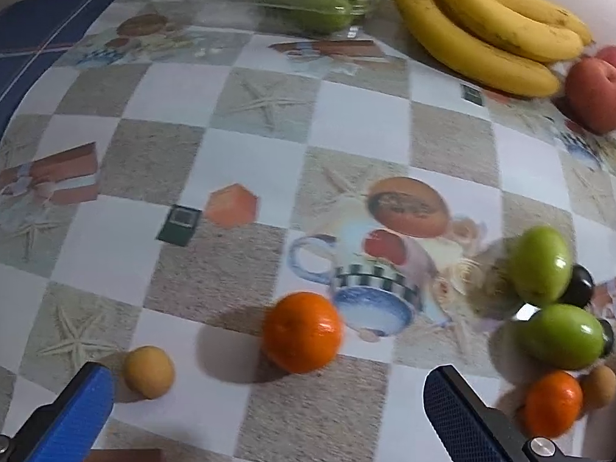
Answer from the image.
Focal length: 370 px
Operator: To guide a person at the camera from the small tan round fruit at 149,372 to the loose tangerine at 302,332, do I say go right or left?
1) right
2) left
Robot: 1) right
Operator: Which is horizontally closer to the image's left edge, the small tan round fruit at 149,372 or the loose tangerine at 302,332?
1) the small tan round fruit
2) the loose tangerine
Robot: 1) the small tan round fruit
